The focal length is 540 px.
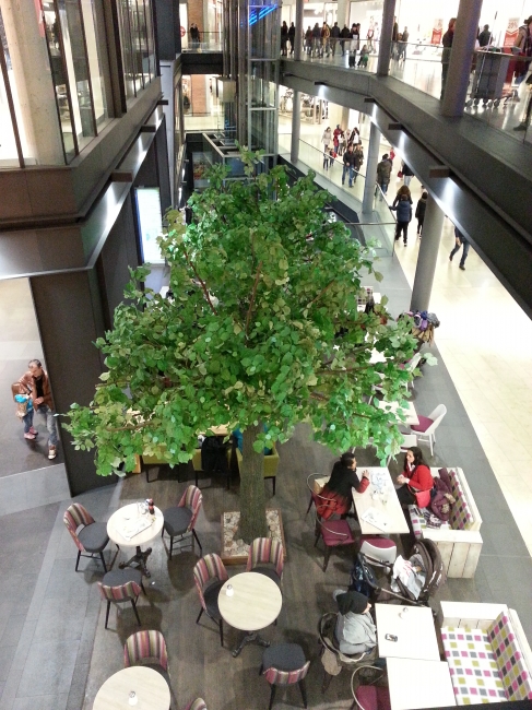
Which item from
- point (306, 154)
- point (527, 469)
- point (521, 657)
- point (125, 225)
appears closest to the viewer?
point (521, 657)

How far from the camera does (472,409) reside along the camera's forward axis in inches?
379

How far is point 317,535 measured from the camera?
6.88 metres

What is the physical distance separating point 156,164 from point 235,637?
12.1 metres

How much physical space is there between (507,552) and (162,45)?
1833 cm

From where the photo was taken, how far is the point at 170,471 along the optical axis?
8062 millimetres

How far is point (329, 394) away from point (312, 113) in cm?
3264

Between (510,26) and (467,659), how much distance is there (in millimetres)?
16398

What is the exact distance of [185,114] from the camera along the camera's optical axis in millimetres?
27312

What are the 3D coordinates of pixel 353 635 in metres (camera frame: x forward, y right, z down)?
(5.18, 0.84, 2.71)

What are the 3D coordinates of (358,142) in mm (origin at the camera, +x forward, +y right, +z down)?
(20438, 3538, -8095)

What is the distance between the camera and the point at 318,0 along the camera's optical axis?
30.6 metres

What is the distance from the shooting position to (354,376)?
14.9 ft

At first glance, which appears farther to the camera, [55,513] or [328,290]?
[55,513]

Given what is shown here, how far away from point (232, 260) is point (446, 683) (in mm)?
4268

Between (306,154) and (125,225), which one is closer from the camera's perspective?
(125,225)

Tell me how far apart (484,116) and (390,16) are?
8451 mm

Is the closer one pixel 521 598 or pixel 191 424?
pixel 191 424

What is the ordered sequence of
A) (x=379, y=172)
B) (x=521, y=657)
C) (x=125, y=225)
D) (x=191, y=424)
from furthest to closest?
1. (x=379, y=172)
2. (x=125, y=225)
3. (x=521, y=657)
4. (x=191, y=424)

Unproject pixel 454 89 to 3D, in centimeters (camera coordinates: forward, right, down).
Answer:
(787, 277, -390)

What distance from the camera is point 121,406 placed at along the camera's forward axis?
420cm

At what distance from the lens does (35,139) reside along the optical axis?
17.0 ft

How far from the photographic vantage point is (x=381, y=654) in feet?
16.7
